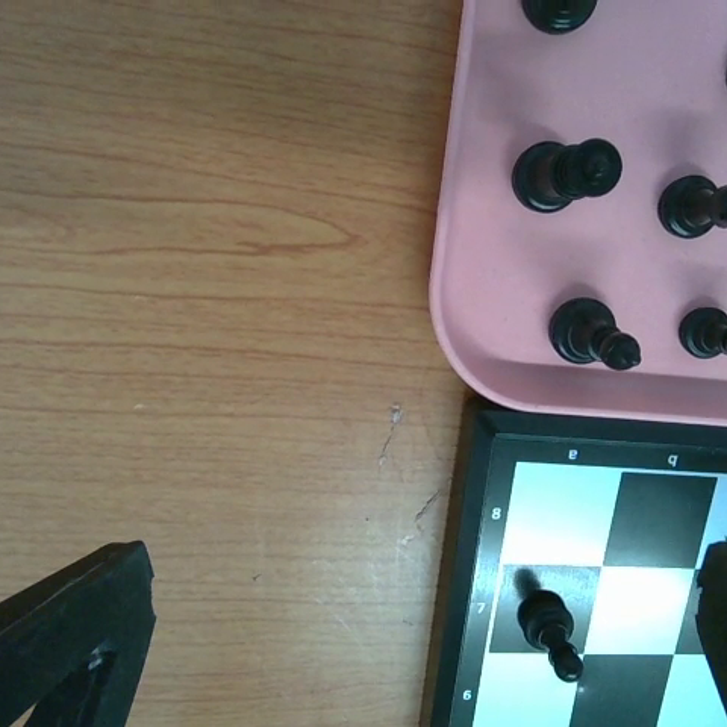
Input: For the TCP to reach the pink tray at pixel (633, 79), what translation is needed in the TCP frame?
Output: 2.2 in to the right; 3.0 in up; 4.2 in forward
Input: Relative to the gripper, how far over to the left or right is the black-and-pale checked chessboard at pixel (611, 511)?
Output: 2.2 in to the right
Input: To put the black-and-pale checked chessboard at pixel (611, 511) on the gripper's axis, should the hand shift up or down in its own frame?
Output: down
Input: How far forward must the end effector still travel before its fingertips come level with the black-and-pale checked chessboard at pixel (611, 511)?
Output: approx. 2.8 in
